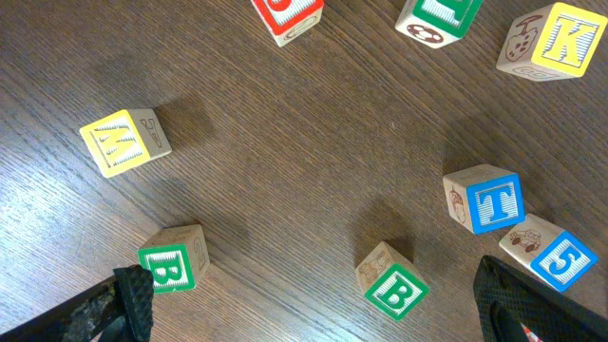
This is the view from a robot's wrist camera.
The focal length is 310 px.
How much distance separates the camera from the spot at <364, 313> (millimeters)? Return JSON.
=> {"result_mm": 224}
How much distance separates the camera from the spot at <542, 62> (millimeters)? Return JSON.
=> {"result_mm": 159}
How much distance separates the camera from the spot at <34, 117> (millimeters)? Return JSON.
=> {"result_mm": 195}
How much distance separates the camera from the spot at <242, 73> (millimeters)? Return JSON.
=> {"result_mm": 190}
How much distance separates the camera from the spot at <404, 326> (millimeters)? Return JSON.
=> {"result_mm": 226}
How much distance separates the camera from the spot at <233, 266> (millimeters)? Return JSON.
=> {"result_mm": 216}
